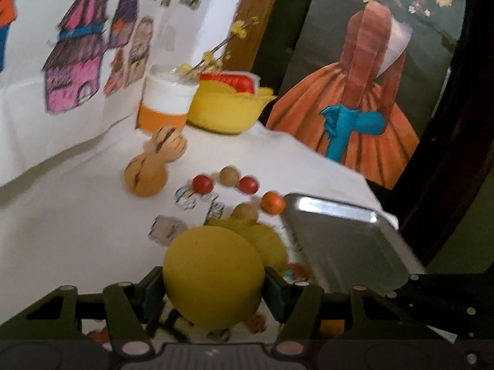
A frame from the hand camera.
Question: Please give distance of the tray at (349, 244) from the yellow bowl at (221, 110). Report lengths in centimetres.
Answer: 30.3

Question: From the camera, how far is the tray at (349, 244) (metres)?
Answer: 0.305

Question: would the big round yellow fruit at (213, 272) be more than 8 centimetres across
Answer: No.

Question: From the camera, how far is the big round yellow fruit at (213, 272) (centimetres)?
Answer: 12.3

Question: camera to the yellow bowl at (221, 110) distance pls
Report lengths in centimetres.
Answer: 44.0

